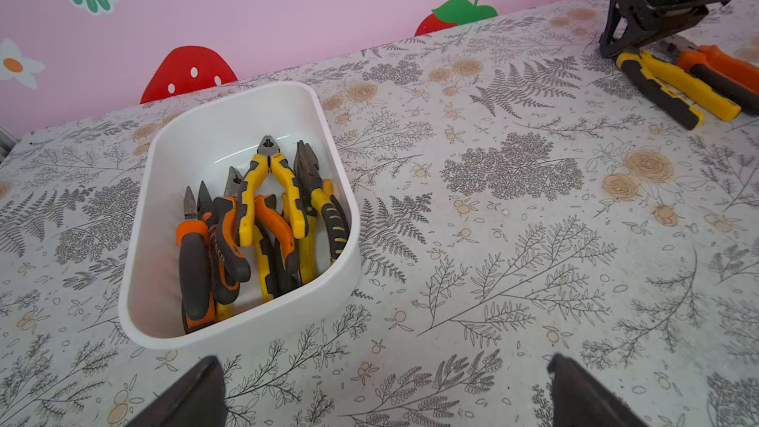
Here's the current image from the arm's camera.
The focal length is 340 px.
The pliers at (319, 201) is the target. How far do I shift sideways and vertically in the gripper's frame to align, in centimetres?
left: 6.2 centimetres, down: 5.1 centimetres
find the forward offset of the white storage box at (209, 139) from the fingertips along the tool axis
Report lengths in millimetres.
269 millimetres
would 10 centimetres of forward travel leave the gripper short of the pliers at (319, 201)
yes
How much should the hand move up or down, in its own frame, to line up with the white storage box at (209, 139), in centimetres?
down: 3.6 centimetres
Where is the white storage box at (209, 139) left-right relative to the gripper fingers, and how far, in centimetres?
left: 19.5 centimetres
